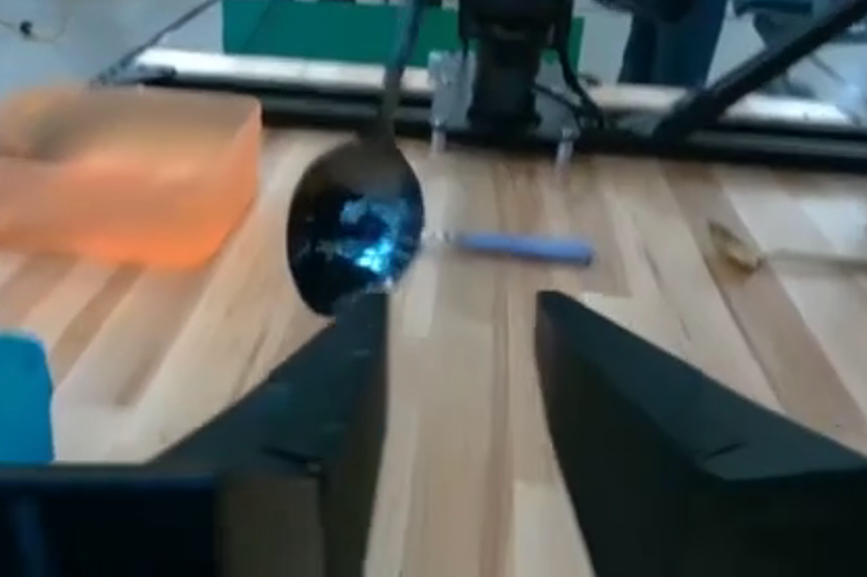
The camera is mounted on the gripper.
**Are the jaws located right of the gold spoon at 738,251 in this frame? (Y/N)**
N

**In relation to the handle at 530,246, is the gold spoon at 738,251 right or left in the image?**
right

